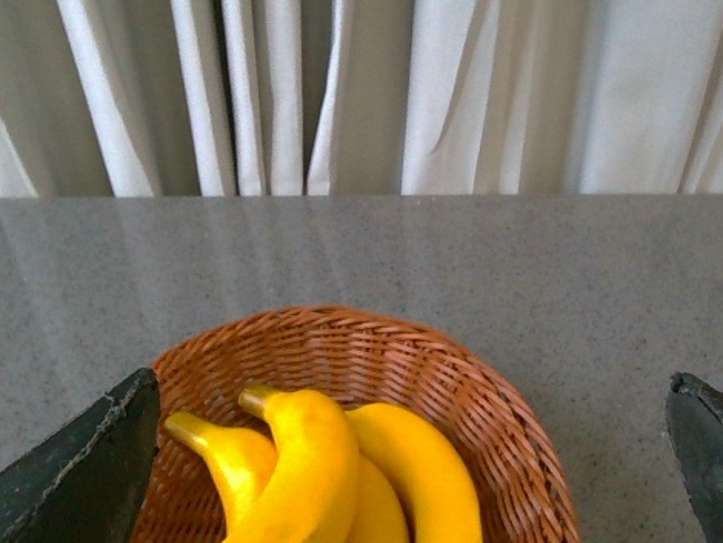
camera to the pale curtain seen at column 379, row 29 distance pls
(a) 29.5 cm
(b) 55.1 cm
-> (b) 55.1 cm
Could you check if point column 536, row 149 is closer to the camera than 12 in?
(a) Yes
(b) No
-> (b) No
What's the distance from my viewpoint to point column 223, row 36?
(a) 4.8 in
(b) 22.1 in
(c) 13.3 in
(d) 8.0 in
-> (b) 22.1 in
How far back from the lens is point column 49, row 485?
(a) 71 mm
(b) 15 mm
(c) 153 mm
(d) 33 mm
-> (a) 71 mm
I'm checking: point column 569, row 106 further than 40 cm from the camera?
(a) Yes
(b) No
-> (a) Yes
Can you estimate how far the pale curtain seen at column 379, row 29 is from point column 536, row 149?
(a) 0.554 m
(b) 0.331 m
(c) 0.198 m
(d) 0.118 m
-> (c) 0.198 m
